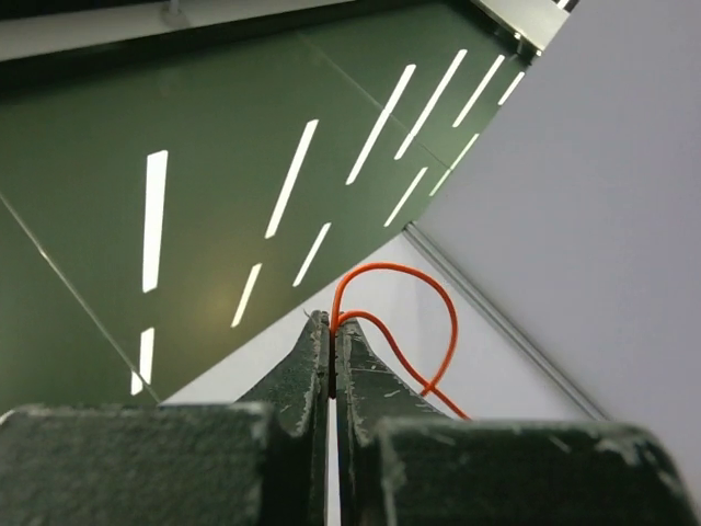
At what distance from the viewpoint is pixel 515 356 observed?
105.3cm

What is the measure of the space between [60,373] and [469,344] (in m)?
0.803

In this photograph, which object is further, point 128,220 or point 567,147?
point 128,220

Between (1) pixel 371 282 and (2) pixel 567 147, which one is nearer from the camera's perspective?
(2) pixel 567 147

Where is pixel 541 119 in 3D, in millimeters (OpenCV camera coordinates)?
(334, -250, 836)

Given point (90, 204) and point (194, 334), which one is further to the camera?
point (90, 204)

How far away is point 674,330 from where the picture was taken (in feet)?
2.779

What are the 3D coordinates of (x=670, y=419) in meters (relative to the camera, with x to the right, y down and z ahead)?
(0.618, 0.301, 0.926)

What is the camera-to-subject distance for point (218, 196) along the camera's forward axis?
3.996ft

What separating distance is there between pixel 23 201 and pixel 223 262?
45.1cm

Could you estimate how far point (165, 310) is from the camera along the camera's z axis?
0.986 meters

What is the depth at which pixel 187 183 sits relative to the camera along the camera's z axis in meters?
1.206

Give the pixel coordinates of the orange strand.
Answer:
(447, 318)

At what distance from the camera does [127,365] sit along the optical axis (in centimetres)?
88.9

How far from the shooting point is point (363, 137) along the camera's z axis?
1.602 metres

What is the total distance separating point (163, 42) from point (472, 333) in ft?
4.169

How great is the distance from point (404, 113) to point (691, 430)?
1.311 meters

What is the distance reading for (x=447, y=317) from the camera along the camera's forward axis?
105.1cm
